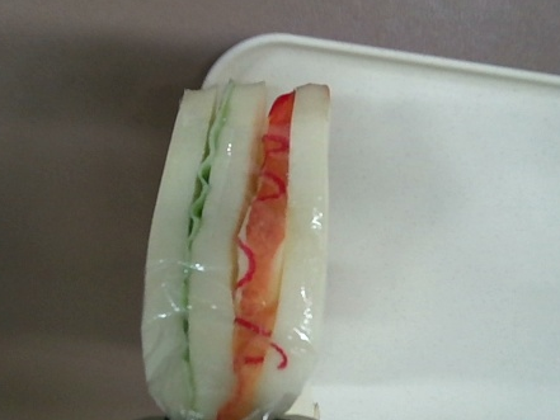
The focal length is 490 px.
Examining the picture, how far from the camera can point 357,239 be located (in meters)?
0.236

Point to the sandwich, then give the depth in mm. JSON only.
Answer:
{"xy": [236, 288], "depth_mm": 125}

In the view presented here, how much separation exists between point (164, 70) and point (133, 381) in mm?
168

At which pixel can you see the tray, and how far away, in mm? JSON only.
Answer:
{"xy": [497, 275], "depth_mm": 240}

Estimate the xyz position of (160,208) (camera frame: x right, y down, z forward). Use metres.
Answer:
(-0.033, 0.000, 0.136)

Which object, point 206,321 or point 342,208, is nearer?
point 206,321

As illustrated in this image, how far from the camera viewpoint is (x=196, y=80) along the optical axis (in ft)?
0.716

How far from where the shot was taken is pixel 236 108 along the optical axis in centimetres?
14.4

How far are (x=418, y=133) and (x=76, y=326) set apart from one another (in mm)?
200

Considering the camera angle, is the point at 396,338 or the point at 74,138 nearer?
the point at 74,138

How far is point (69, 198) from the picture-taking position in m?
0.240

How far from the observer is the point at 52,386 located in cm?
27.8

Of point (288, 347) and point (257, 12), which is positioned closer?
point (288, 347)

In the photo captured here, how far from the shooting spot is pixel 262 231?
0.129 meters

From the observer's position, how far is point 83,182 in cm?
23.7

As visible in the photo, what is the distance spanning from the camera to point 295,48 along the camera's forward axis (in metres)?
0.209

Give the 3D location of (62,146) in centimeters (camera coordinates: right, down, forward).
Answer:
(-10.1, -3.0, 23.1)

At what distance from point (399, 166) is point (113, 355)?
181 mm

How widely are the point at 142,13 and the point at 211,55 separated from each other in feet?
0.109

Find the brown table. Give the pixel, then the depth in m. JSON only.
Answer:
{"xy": [28, 147], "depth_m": 0.233}
